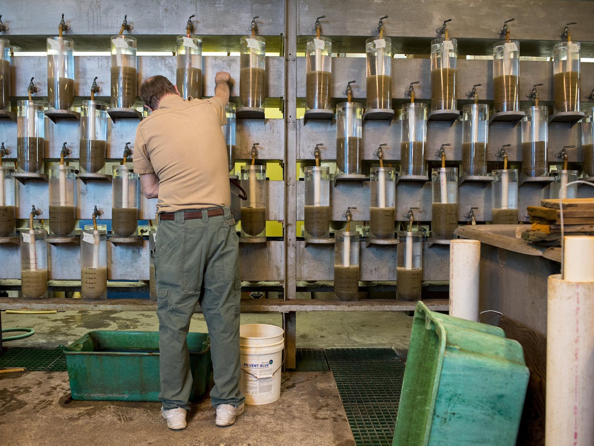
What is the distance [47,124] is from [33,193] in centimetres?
50

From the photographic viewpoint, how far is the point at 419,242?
3.45m

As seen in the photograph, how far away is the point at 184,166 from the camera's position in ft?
8.02

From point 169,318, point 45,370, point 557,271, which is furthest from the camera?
point 45,370

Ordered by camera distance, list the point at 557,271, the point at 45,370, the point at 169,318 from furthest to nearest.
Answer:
the point at 45,370, the point at 169,318, the point at 557,271

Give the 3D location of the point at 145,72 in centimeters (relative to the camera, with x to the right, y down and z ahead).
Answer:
(-105, -104, 346)

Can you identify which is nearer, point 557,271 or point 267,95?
point 557,271

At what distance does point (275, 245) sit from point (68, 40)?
2.01m

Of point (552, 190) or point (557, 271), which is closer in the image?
point (557, 271)

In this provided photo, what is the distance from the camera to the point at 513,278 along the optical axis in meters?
1.91

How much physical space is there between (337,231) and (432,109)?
104 cm

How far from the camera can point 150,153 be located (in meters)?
2.51

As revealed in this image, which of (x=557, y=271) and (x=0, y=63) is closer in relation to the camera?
(x=557, y=271)

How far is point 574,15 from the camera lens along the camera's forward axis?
359 centimetres

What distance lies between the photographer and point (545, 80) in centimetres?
363

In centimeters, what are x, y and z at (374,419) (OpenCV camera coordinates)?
(40, 102, 263)

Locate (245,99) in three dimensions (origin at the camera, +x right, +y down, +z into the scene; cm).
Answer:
(-34, -82, 331)

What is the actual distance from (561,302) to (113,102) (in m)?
2.95

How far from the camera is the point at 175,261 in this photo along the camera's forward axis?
245 cm

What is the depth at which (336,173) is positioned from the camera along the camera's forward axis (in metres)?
3.50

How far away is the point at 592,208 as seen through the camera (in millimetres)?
1597

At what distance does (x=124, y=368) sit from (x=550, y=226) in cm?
222

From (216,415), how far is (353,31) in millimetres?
2618
